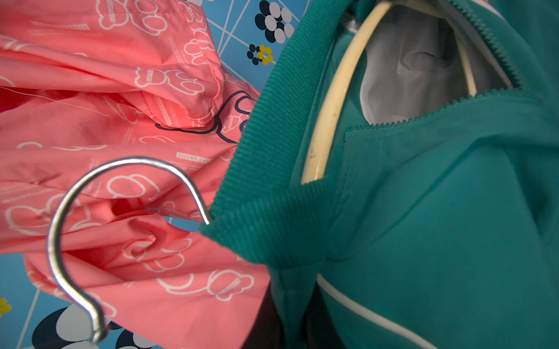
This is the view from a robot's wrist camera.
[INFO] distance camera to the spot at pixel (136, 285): 16.2 centimeters
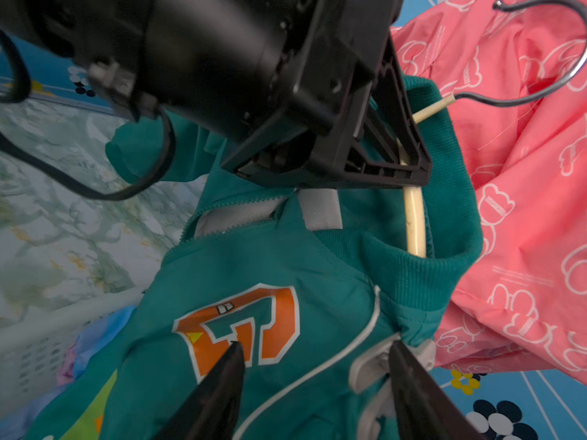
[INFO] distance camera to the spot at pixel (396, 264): 11.9 centimeters
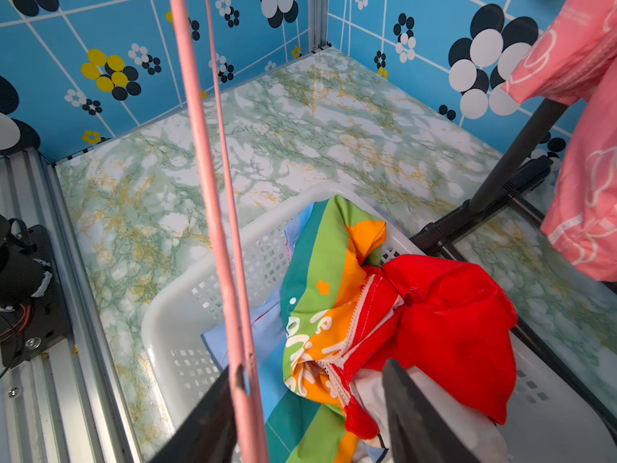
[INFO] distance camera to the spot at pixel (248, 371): 8.0 centimeters
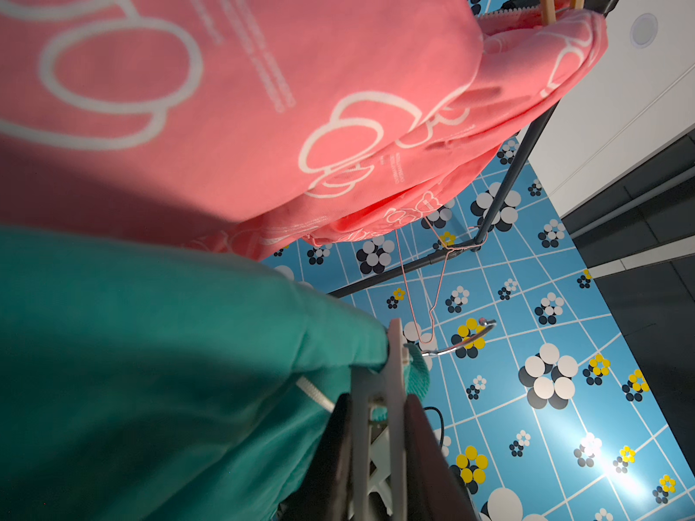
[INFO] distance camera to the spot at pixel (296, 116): 7.2 centimeters
